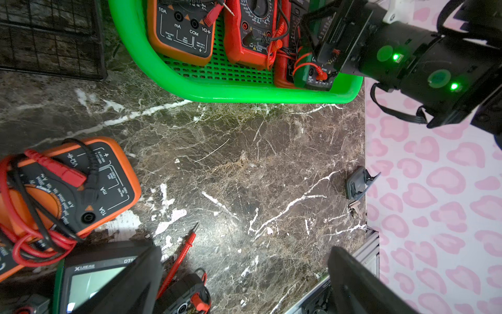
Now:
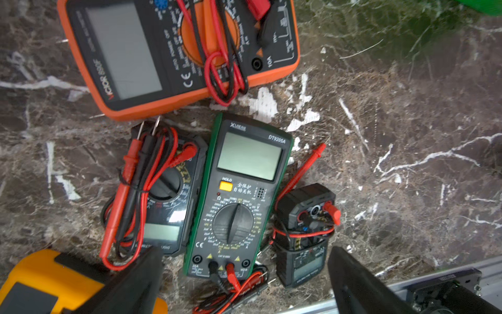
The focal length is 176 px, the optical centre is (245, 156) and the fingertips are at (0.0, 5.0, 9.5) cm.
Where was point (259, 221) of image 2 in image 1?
out of view
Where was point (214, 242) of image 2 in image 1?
out of view
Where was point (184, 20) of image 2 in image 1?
out of view
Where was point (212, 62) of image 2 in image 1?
[21, 244]
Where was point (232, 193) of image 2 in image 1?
out of view
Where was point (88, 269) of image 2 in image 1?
out of view
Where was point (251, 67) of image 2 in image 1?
[82, 222]
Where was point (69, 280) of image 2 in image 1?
out of view
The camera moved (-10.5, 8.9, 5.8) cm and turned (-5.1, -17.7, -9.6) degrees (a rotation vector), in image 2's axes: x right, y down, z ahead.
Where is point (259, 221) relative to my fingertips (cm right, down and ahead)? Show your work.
In image 1: out of view, so can't triangulate
Depth: about 19.2 cm
Right of the camera: about 1.5 cm
Down from the camera: about 6.6 cm
Offset = (right, down, depth) - fingertips = (1.5, 6.6, 19.2) - (0.0, 5.0, 9.5) = (1.5, 1.6, 9.7) cm
Is that point where the fingertips would close? no
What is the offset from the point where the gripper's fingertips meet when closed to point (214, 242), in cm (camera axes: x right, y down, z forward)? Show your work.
In image 1: out of view, so can't triangulate
Depth: about 18.3 cm
Right of the camera: about -3.2 cm
Down from the camera: about 8.4 cm
Offset = (right, down, depth) - fingertips = (-3.2, 8.4, 18.3) - (0.0, 5.0, 9.5) = (-3.2, 3.4, 8.8) cm
Is that point where the fingertips would close? no
